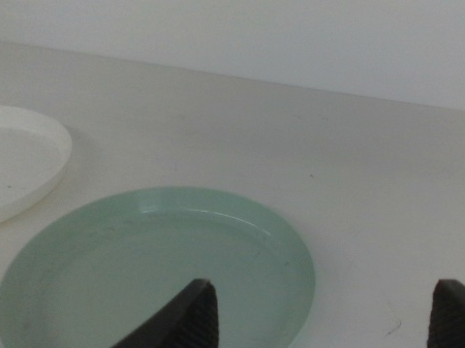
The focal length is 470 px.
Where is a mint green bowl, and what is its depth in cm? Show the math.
Position in the image: (106, 264)
Edges: (3, 279), (313, 279)
Size in pixels = 313 − 3 = 310 px
Real size ≈ 19.2 cm
Depth = focal length × real size / size in pixels = 470 × 19.2 / 310 = 29.1 cm
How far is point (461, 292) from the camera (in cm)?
10.6
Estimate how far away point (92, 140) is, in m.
0.46
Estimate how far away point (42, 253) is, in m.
0.31
